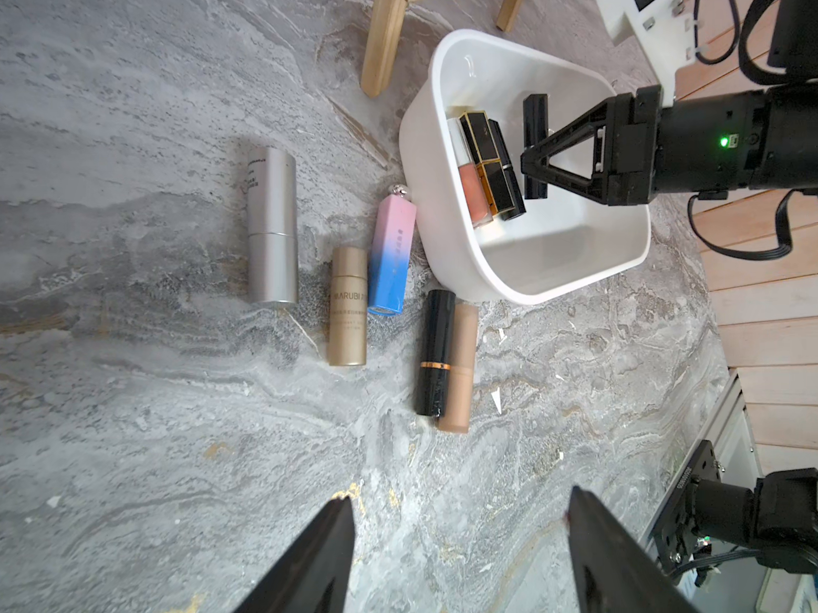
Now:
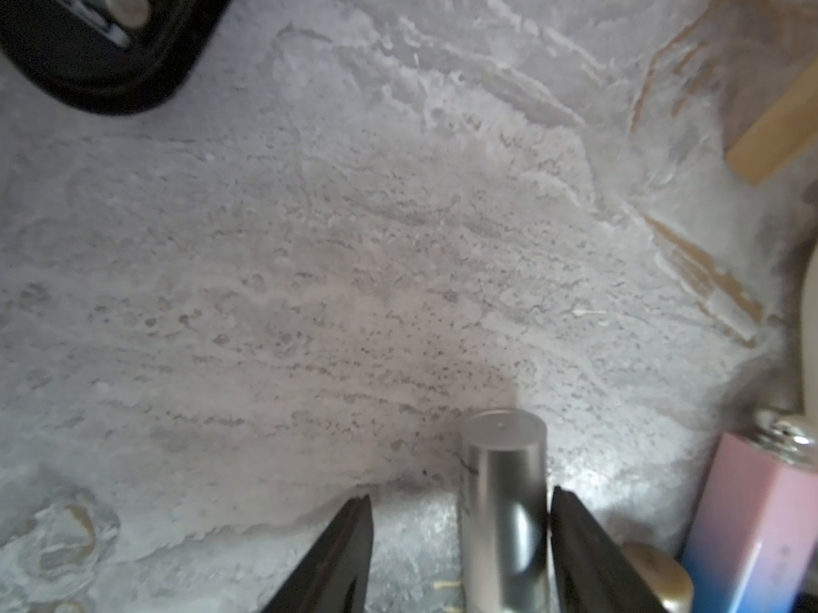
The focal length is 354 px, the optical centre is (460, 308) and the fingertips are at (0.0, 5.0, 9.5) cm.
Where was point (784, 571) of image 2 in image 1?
[401, 240]
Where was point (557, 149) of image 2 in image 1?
[281, 55]
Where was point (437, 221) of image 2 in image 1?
[216, 63]
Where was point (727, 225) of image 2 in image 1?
[366, 114]
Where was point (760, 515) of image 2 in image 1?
[388, 216]
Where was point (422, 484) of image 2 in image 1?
[210, 200]
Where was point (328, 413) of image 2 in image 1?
[139, 143]
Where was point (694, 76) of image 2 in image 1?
[342, 50]
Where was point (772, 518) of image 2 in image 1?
[392, 216]
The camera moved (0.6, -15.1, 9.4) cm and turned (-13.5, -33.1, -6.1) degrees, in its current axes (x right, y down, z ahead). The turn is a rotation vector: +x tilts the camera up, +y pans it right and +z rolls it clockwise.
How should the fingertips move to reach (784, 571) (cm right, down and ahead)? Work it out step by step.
Same point in image 1: (401, 240)
Lens distortion: small
Without the rotation = (401, 240) rotated by (13.5, 33.1, 6.1) degrees = (634, 140)
Shift in y = 140 - 571 = -431 px
Pixels from centre = 140 - 308 = -168 px
Depth = (focal length * move down - pixels from centre * move ahead) / shift = (354 * (-15.1) - (-168) * 9.4) / (-431) = (-5345.4 - (-1579.2)) / (-431) = -3766.2 / (-431) = 8.7 cm
Right of the camera ≈ 8.1 cm
Down from the camera ≈ 6.1 cm
Offset = (right, down, depth) - fingertips = (8.1, 6.1, 8.7) - (0.0, 5.0, 9.5) = (8.1, 1.1, -0.8) cm
Is that point where the fingertips would close? no
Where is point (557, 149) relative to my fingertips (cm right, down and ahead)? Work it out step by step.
Same point in image 1: (281, 55)
Lens distortion: small, but non-square pixels can throw off triangulation
Estimated depth ≈ 9.4 cm
Right of the camera ≈ 2.6 cm
Down from the camera ≈ -4.0 cm
Offset = (right, down, depth) - fingertips = (2.6, -4.0, 9.4) - (0.0, 5.0, 9.5) = (2.6, -9.0, -0.1) cm
Is that point where the fingertips would close? no
